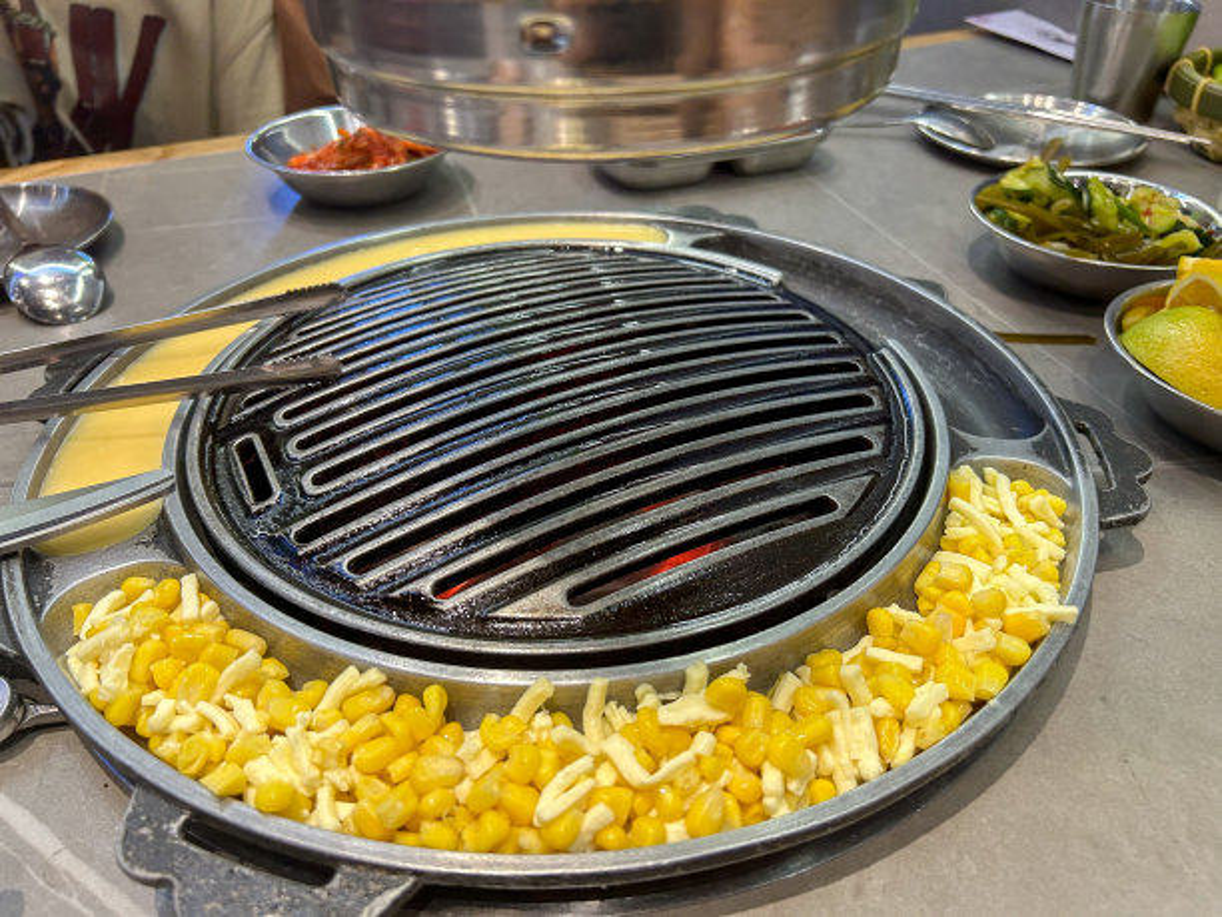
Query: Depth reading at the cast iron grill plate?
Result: 48.1 cm
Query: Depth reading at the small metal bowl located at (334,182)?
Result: 70.9 cm
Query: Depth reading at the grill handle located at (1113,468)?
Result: 50.8 cm
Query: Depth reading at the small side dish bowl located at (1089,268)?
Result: 63.4 cm
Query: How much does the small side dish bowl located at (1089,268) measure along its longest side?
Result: 11.1 cm
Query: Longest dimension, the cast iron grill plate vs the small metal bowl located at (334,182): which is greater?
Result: the cast iron grill plate
